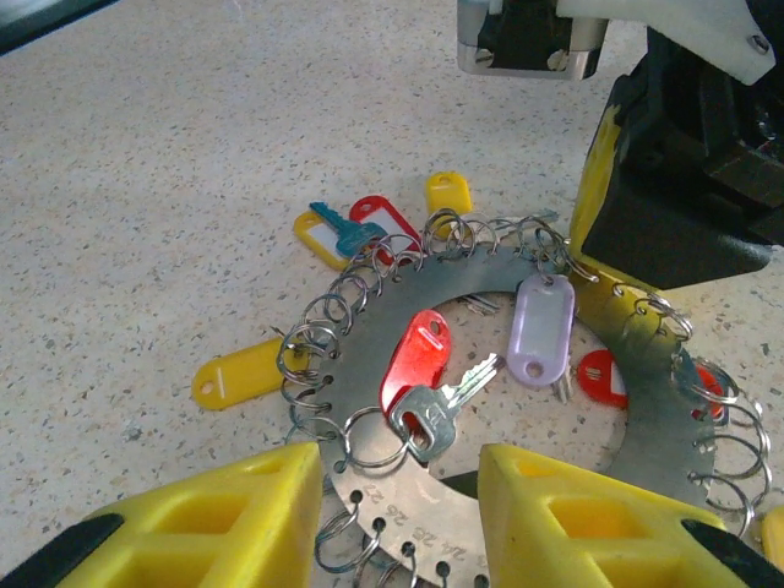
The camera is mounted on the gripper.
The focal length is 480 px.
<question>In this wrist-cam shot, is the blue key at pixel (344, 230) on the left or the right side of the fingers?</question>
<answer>Left</answer>
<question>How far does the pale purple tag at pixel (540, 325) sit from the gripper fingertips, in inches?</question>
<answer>Roughly 4.5 in</answer>
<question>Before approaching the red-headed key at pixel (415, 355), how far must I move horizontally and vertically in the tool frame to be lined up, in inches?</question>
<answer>0.2 in right, 1.2 in down</answer>
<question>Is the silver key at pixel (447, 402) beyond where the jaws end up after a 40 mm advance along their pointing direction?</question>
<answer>Yep</answer>
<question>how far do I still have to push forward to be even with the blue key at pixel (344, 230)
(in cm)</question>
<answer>Roughly 15.6 cm</answer>
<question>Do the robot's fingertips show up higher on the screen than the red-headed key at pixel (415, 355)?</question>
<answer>Nope</answer>
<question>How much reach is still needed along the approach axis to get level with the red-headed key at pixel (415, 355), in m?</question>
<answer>Roughly 0.084 m</answer>
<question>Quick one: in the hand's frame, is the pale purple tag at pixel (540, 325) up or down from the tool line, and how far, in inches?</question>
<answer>0.9 in down</answer>
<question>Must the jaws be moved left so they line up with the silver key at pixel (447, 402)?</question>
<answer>Nope</answer>
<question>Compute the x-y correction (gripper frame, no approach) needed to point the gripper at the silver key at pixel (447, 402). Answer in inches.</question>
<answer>0.7 in right, 1.6 in down</answer>
